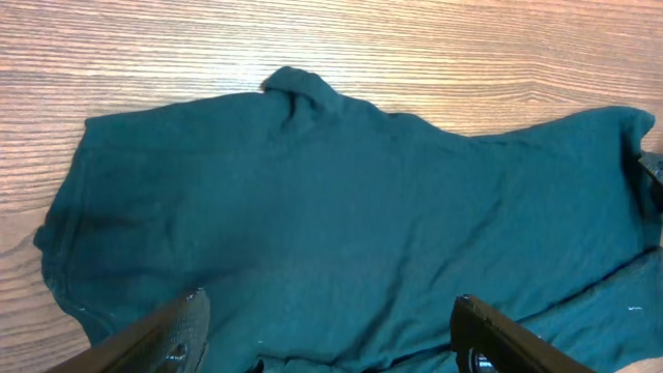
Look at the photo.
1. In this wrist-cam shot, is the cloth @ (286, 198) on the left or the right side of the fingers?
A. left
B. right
A
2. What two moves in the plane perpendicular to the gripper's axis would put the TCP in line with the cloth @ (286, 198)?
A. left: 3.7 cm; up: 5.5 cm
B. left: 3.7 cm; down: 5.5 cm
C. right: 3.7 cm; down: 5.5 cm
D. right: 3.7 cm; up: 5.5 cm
B
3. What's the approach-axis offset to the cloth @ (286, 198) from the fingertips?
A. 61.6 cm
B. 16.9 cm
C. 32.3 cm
B
